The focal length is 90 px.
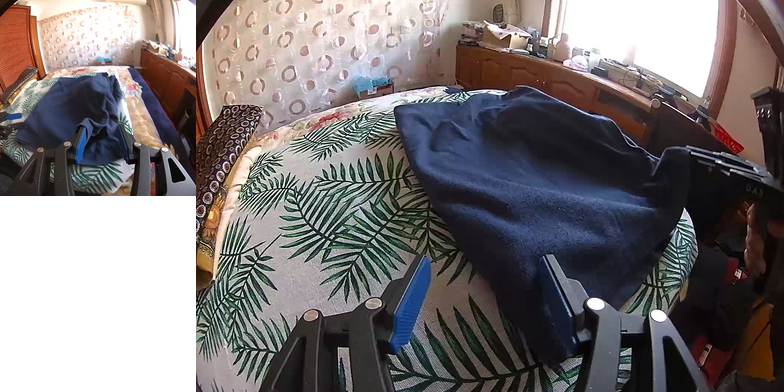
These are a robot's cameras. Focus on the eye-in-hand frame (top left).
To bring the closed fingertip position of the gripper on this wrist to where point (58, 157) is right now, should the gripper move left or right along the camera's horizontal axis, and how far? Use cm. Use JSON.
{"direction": "left", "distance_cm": 3.9}

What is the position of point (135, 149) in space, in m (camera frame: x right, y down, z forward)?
(0.032, 0.044, 0.067)

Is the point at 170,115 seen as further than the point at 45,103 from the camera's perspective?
Yes

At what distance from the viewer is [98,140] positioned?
169 mm

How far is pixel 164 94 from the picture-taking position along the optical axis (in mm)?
1135

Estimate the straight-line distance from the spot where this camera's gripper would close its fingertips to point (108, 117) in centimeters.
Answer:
5.5

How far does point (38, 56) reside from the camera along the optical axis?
72.00 inches

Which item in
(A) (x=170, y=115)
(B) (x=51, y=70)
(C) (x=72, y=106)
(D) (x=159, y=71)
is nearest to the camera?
(C) (x=72, y=106)

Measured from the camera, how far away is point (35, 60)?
1.170 meters

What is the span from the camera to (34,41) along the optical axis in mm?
1544

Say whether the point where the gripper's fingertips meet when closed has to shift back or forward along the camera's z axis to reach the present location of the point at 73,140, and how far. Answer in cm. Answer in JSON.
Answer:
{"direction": "back", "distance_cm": 4.7}

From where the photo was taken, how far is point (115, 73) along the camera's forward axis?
1.194 meters

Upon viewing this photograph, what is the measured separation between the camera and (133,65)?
2019 millimetres

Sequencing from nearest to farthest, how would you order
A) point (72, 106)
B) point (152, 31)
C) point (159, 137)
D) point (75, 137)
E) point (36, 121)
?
point (75, 137) < point (36, 121) < point (72, 106) < point (159, 137) < point (152, 31)

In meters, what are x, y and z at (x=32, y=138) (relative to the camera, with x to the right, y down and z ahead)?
(-0.155, 0.091, 0.163)

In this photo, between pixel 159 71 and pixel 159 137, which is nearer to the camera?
pixel 159 137

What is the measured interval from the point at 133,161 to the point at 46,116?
22.1 centimetres

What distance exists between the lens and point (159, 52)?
3.913ft

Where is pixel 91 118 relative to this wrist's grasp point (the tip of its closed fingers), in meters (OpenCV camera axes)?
(-0.021, 0.001, 0.069)

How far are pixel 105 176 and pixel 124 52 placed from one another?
2.169 m

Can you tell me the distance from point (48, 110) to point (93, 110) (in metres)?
0.132

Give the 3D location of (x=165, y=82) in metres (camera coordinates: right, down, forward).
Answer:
(0.967, -0.234, 1.082)

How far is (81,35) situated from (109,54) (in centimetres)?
78.7

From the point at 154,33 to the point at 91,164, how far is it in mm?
2500

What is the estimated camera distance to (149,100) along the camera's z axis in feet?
2.168

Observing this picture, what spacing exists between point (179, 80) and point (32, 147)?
1303mm

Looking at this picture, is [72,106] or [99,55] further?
[99,55]
